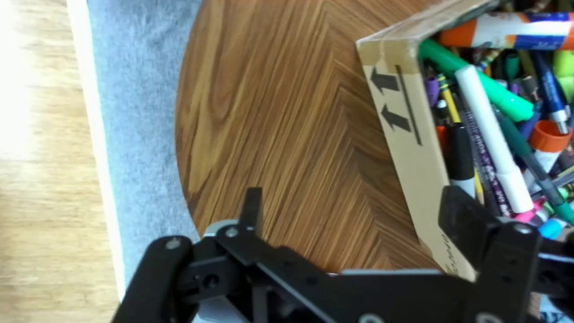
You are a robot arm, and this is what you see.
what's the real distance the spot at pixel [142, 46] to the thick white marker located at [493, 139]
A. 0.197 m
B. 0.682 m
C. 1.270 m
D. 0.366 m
B

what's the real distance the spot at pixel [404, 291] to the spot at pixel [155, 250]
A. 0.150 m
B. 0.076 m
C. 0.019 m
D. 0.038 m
B

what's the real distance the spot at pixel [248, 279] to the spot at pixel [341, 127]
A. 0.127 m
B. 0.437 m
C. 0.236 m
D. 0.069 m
C

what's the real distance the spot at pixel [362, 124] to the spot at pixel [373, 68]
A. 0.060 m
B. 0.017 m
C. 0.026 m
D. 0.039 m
A

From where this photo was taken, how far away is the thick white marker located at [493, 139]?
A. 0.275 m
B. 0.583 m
A

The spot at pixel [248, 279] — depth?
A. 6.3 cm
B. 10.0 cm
B

